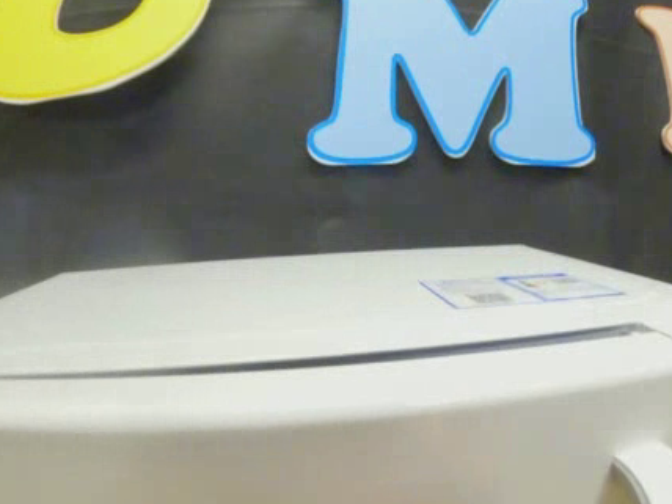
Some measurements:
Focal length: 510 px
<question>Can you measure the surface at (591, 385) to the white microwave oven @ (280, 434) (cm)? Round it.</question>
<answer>10cm</answer>
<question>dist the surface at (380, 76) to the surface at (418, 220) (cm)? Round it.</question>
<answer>20cm</answer>
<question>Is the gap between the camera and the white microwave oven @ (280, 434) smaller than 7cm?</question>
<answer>No</answer>
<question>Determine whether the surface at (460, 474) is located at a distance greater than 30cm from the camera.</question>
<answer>No</answer>
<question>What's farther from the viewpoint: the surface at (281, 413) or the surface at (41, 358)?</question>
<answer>The surface at (41, 358)</answer>
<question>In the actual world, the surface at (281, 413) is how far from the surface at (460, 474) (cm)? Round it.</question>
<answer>6cm</answer>
